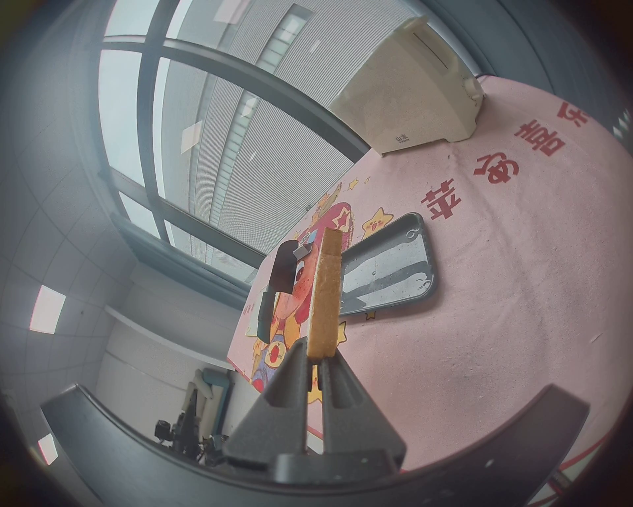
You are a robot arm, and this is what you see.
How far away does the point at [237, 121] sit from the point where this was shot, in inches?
27 in.

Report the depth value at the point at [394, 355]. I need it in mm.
137 mm.

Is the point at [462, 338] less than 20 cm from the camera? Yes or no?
Yes.

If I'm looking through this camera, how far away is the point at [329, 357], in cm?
7 cm.

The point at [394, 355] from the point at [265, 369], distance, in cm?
31 cm.

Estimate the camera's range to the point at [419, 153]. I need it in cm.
24 cm.

